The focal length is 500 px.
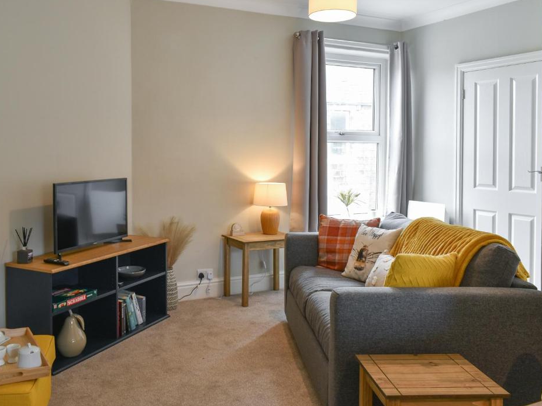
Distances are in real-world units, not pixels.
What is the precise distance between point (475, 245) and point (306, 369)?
1.23m

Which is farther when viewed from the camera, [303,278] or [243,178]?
[243,178]

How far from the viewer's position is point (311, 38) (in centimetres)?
466

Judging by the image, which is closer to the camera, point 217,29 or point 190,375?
point 190,375

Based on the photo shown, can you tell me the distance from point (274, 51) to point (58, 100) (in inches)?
80.3

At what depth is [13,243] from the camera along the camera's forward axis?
10.3 feet

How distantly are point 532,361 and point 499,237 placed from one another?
0.57 m

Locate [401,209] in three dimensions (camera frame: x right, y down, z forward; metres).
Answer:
(1.34, 0.07, 5.10)

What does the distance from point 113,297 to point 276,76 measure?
8.20 feet

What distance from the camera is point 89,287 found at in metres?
3.41

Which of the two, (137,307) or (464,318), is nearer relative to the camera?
(464,318)

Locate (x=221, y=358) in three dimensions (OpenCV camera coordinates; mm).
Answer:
(-312, 980, 3107)

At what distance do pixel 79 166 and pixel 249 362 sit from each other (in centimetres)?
188

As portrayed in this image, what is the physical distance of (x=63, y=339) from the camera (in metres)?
3.02

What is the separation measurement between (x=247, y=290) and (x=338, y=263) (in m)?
0.96

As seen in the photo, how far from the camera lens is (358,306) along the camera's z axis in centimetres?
206

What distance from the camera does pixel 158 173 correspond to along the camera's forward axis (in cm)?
421

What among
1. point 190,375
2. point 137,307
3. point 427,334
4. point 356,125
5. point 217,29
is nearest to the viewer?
point 427,334

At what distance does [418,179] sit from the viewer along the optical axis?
17.1 feet

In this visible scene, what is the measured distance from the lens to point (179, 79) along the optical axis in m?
4.24

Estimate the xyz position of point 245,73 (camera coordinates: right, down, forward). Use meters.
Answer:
(-0.23, -1.18, 4.51)

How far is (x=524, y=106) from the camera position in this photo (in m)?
4.12

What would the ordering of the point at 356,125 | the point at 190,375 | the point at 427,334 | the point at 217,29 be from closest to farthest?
1. the point at 427,334
2. the point at 190,375
3. the point at 217,29
4. the point at 356,125
